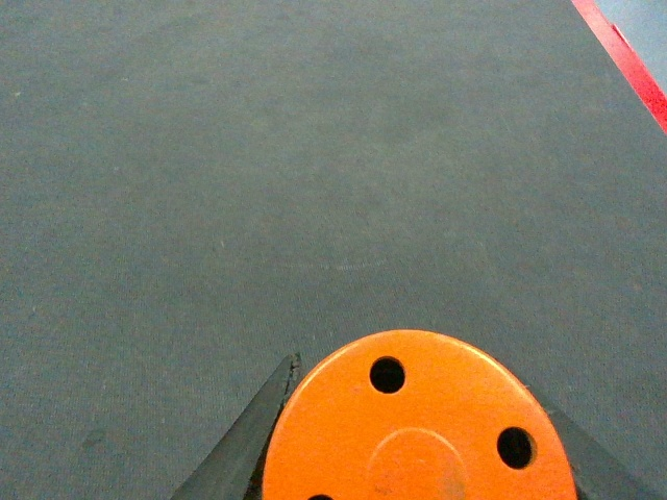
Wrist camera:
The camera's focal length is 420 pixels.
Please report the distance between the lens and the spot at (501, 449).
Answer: 6.4 cm
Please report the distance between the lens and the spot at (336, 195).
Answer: 31.3 cm
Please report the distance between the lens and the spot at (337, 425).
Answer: 6.5 cm
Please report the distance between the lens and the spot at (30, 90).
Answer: 41.6 cm
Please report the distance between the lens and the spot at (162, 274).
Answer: 27.3 cm
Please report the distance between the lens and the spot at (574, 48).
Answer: 44.6 cm
